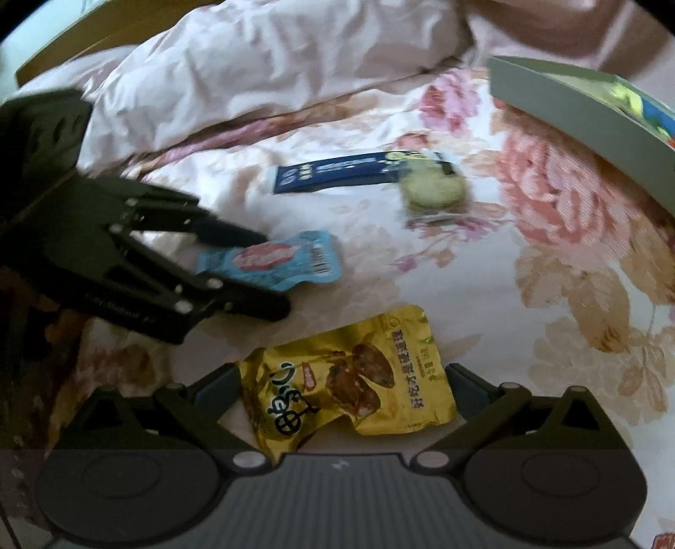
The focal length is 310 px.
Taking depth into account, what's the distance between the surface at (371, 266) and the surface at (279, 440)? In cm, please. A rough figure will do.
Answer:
12 centimetres.
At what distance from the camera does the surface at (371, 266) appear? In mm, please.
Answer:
194 millimetres.
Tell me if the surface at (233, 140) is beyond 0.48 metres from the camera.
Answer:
No.
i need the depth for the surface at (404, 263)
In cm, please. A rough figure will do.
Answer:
19 centimetres.
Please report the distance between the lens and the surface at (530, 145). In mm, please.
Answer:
206 millimetres.
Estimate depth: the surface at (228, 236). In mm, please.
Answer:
202 millimetres.
